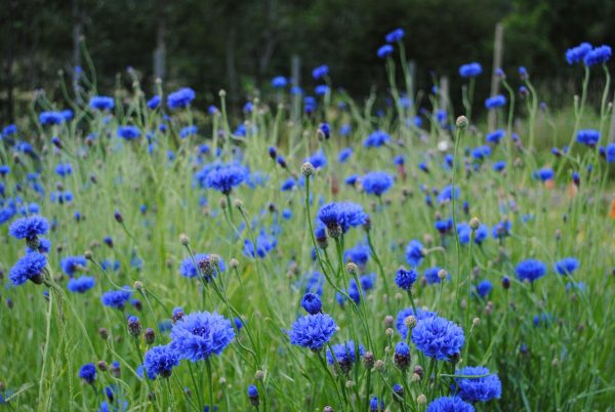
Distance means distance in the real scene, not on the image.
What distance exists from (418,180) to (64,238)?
178 cm

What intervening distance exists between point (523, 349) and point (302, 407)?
26.1 inches

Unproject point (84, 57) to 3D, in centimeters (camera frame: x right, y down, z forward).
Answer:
(-323, -215, 941)

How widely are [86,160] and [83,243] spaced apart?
0.53 metres

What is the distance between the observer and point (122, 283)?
2395 mm

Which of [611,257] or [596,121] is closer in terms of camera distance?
[611,257]

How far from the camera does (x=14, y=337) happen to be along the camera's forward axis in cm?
221

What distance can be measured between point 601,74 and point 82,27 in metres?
10.6

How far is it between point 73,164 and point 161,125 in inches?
18.8

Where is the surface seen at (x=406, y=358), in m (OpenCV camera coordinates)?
(0.18, 0.28, 1.17)

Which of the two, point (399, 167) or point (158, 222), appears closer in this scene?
point (158, 222)

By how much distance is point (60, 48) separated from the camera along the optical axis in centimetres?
1144

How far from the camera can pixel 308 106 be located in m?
3.16

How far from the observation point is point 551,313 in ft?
6.75

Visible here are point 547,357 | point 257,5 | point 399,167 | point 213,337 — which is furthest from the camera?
point 257,5

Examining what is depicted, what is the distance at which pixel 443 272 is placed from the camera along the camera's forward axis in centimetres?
137

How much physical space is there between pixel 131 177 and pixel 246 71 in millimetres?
13313

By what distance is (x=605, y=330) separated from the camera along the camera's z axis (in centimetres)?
194

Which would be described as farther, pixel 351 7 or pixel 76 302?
pixel 351 7

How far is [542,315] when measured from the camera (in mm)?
2014

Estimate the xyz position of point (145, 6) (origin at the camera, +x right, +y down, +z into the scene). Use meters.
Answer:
(-3.39, -4.16, 13.55)

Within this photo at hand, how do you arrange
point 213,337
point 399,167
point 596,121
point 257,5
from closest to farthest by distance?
point 213,337 → point 399,167 → point 596,121 → point 257,5

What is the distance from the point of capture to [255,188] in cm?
272
